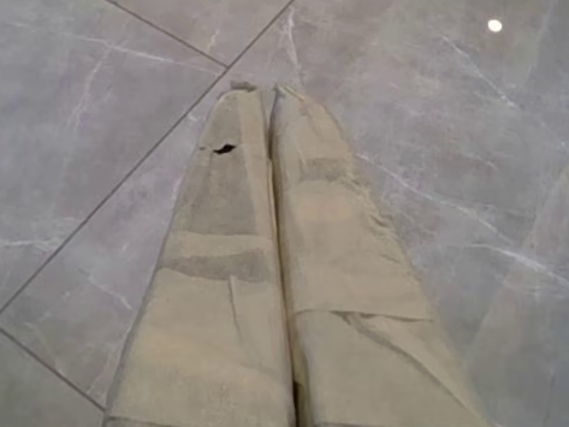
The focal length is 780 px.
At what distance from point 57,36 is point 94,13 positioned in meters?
0.061

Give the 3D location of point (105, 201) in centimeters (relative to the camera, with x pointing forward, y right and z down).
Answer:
(84.3, -19.9, -1.3)

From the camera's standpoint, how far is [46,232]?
0.813 metres

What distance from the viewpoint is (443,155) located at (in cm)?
93.0

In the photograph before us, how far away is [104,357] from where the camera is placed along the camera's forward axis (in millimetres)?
754

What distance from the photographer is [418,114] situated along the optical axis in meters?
0.957

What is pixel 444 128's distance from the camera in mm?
951

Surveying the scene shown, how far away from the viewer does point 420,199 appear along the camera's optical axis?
89.6 centimetres

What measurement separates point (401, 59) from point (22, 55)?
476mm

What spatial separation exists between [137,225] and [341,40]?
0.372m

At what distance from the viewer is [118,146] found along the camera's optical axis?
34.73 inches

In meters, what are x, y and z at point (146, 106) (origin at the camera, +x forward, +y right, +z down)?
(0.915, -0.167, -0.128)

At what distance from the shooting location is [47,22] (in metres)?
0.964

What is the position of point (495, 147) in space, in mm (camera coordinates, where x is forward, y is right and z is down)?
(945, 241, -79)

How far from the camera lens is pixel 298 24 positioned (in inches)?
39.79

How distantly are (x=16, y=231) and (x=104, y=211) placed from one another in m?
0.096
